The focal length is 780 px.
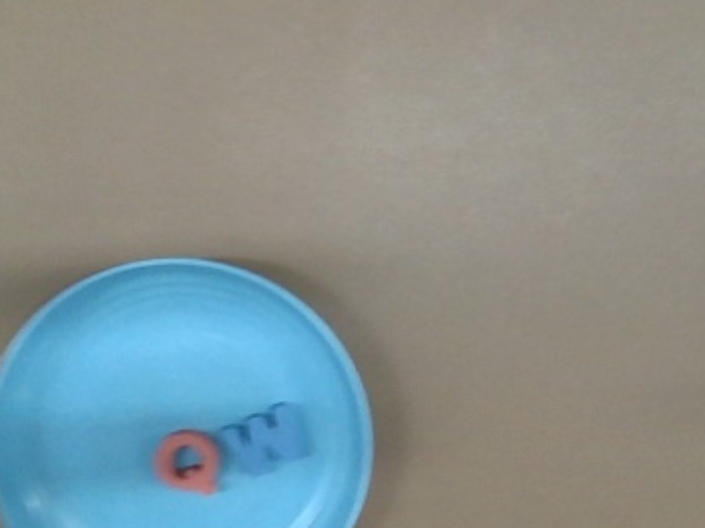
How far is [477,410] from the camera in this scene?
1.396ft

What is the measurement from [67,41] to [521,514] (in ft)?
1.158

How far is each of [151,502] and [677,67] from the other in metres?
0.368

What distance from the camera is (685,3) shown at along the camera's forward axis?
41.5cm

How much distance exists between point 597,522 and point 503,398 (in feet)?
0.303

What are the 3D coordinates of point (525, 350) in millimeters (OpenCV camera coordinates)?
(95, 48, 424)

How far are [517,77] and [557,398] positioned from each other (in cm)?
17.6

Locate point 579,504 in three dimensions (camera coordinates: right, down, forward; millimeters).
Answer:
(129, 137, 432)

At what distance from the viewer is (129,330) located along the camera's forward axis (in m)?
0.409

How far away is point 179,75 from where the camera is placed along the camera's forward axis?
0.409 meters

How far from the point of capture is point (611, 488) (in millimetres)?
432

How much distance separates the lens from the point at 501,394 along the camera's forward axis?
0.426 m

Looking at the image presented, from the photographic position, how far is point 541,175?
0.419 m

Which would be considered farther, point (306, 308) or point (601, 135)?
point (601, 135)

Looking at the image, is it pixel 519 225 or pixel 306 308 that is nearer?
pixel 306 308

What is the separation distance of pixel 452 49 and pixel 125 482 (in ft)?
0.951

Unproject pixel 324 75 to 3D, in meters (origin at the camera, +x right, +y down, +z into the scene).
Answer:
(-0.015, -0.098, 0.411)

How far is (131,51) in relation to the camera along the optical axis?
1.334 ft

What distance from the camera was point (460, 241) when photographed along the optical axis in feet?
1.377

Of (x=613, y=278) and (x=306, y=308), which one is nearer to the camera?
(x=306, y=308)

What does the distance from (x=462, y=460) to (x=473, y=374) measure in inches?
1.94
